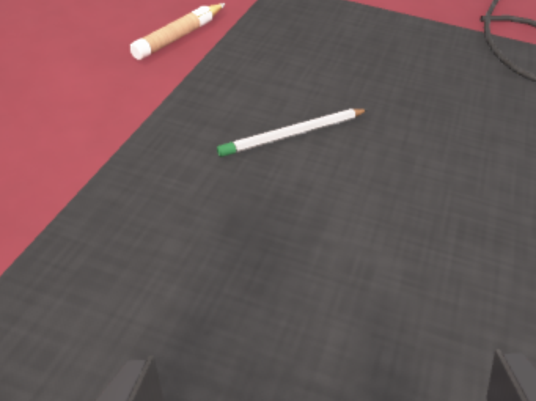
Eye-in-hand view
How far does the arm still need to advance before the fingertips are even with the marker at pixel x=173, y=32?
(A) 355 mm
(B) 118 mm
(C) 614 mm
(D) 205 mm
(A)
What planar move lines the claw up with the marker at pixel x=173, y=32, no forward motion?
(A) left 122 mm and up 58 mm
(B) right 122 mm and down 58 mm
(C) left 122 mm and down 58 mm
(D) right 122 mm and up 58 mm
(A)
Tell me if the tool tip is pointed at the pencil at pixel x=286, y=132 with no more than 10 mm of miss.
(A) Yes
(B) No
(B)
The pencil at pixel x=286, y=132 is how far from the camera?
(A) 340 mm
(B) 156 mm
(A)
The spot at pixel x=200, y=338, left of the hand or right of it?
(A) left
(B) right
(A)
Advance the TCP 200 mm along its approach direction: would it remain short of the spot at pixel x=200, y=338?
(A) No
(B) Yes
(A)
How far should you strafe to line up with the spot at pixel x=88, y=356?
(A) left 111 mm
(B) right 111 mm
(A)
